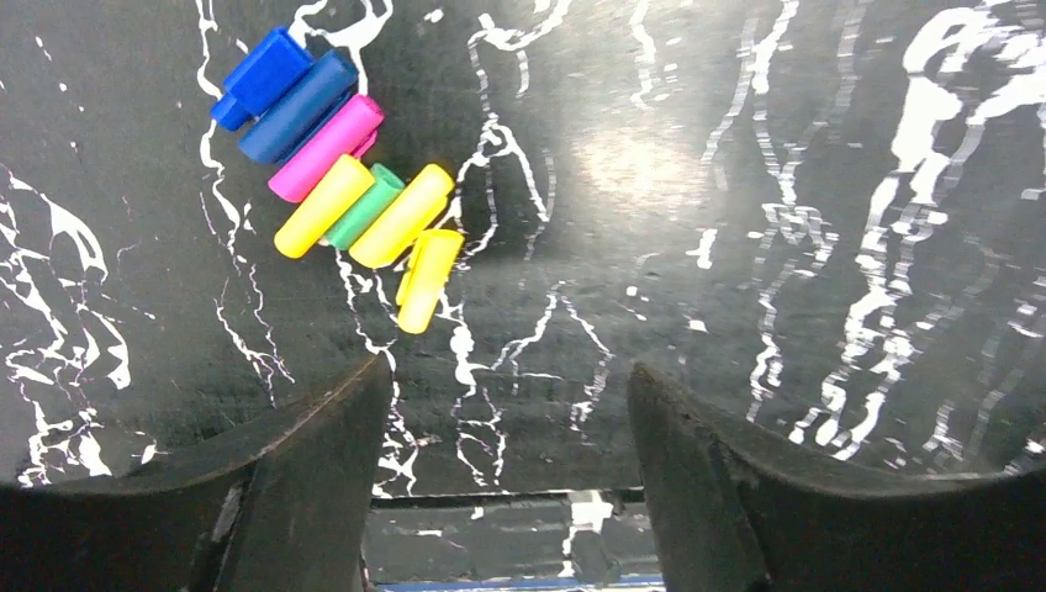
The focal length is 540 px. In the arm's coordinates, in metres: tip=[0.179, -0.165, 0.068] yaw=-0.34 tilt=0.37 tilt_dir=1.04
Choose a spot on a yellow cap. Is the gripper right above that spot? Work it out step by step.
Yellow cap: at (347, 181)
Going straight down, the gripper lands at: (498, 272)
Offset right in the image ≈ -0.048 m
Offset up in the image ≈ 0.042 m
Image right, in the arm's axes = (cos(yaw), sin(yaw)) = (cos(-0.34), sin(-0.34)) = (0.943, -0.333)
Image up, in the arm's axes = (-sin(yaw), cos(yaw)) = (0.333, 0.943)
Move = offset right × image right + offset up × image up = -0.048 × (0.943, -0.333) + 0.042 × (0.333, 0.943) = (-0.031, 0.056) m
New position = tip + move = (0.179, -0.165) + (-0.031, 0.056) = (0.148, -0.109) m
Distance to move = √((-0.031)² + 0.056²) = 0.064 m
Lined up (within 0.02 m)? 0.064 ≥ 0.02, so no
